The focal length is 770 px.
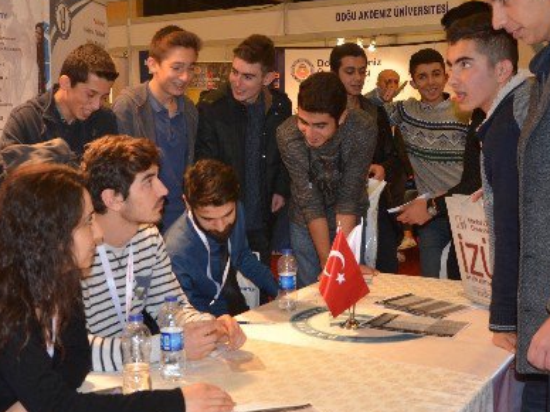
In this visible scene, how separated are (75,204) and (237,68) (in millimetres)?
2172

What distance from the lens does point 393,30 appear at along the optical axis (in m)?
7.78

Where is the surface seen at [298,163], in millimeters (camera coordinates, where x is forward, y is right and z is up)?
(3558, 107, 195)

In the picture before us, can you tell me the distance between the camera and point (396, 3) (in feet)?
25.4

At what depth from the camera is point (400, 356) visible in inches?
83.0

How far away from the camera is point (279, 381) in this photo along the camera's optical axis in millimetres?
1878

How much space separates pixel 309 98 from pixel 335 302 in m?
1.27

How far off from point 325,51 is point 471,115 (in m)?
5.37

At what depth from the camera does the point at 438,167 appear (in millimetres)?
4015

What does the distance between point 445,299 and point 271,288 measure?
0.70m

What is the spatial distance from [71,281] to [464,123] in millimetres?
2784

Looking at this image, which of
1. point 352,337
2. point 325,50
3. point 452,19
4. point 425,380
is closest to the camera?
point 425,380

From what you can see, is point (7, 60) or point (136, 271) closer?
point (136, 271)

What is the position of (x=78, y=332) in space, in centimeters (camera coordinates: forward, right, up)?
(185, -47, -30)

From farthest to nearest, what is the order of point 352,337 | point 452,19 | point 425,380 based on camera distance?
point 452,19 → point 352,337 → point 425,380

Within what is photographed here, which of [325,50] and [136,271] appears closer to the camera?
[136,271]

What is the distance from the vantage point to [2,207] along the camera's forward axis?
1.67 meters

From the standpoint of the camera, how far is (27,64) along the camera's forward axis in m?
3.98

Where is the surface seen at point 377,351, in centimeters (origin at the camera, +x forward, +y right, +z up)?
(215, 29, -41)

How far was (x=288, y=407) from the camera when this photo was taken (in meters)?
1.70

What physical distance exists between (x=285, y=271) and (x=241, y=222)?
0.37 meters

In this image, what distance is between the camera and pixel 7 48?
384cm

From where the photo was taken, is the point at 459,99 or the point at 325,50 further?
the point at 325,50
